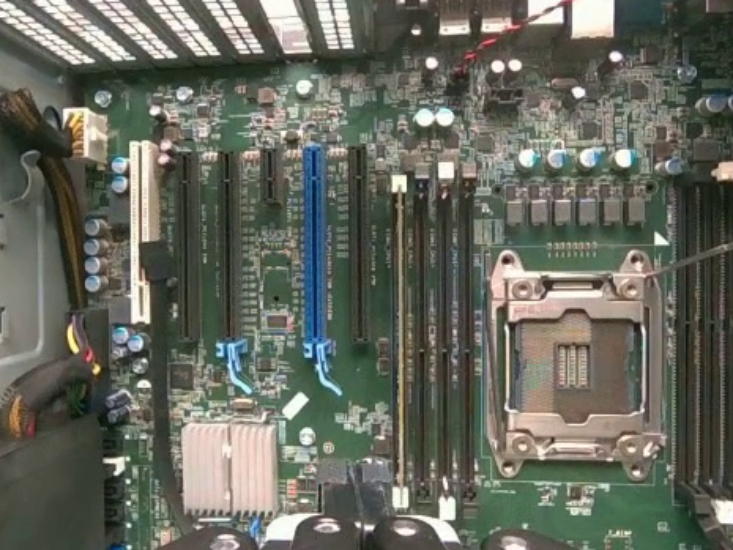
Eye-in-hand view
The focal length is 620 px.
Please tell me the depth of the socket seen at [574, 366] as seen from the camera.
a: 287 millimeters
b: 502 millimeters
a
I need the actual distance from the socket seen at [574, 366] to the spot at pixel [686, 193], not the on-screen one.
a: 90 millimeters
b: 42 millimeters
a
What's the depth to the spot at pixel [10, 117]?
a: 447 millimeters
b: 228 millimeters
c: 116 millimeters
b
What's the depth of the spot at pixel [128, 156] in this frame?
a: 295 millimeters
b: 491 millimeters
a
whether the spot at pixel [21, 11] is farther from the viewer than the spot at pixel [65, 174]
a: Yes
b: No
b
